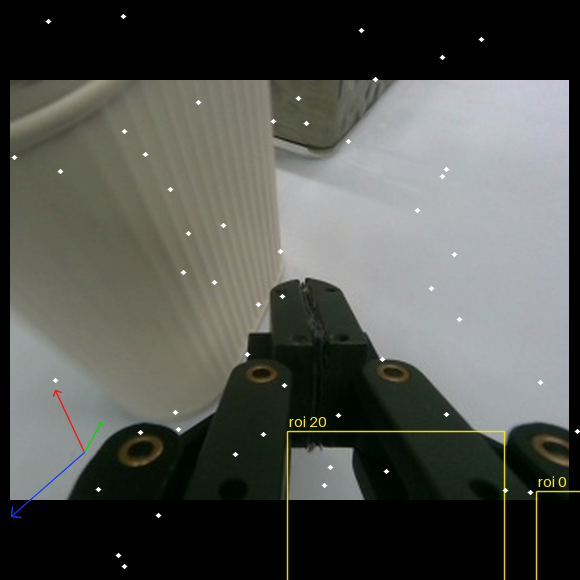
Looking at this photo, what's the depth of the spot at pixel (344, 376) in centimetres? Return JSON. {"result_cm": 7.9}
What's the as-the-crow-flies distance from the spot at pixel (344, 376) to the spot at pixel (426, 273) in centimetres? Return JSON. {"result_cm": 10.8}
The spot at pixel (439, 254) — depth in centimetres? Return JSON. {"result_cm": 17.7}
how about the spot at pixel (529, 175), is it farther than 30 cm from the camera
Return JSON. {"result": false}
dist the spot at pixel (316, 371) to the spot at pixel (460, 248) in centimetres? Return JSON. {"result_cm": 12.7}
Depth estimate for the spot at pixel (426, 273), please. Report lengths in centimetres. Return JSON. {"result_cm": 17.2}
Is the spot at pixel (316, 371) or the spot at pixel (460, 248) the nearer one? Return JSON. {"result": "spot at pixel (316, 371)"}
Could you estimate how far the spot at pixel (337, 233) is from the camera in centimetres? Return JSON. {"result_cm": 18.7}
